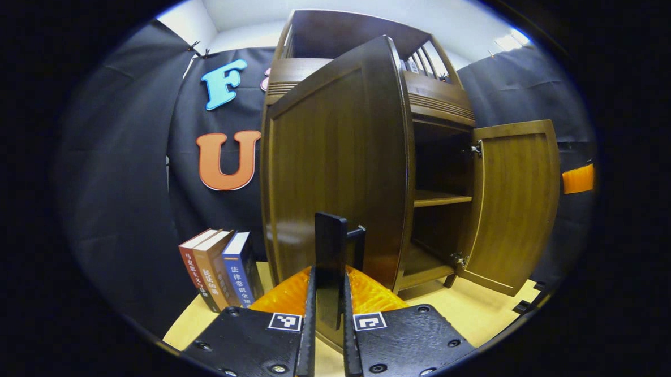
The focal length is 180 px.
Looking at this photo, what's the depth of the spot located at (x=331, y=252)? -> roughly 4.6 in
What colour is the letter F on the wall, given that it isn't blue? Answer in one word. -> Blue
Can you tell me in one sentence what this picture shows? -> A fisheye view shows a black gripper in front of a wooden cabinet with open doors, with some books standing to the left and colourful letters on a dark wall behind.
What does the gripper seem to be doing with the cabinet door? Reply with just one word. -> Opening
